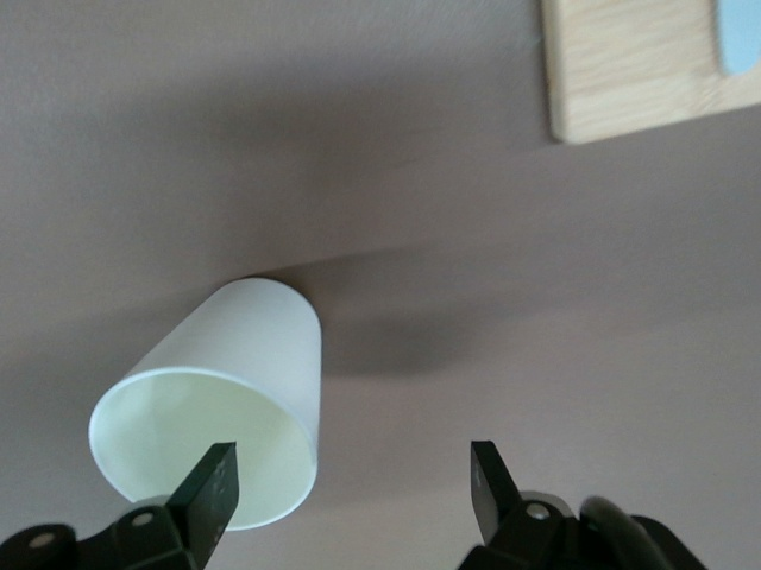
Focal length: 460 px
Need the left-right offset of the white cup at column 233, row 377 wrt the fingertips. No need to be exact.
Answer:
left by 3 cm
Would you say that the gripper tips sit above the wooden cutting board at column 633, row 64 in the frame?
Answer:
no
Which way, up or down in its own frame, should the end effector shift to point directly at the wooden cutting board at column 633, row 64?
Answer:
up
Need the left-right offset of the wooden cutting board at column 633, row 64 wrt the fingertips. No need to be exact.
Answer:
right by 10 cm
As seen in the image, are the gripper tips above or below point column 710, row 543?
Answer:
above
